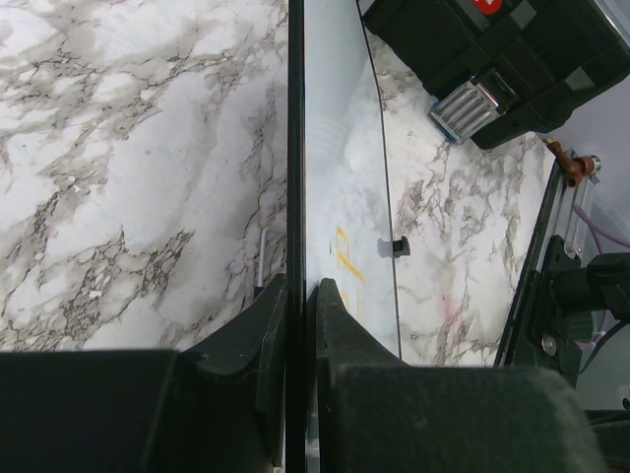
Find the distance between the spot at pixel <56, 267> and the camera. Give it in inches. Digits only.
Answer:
11.2
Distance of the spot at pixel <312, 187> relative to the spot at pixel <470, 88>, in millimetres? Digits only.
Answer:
439
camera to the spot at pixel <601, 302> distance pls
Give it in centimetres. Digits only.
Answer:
52.0
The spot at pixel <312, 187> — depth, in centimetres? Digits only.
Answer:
14.8
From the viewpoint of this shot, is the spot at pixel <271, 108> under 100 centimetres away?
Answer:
Yes.
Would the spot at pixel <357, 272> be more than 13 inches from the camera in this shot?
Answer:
No.
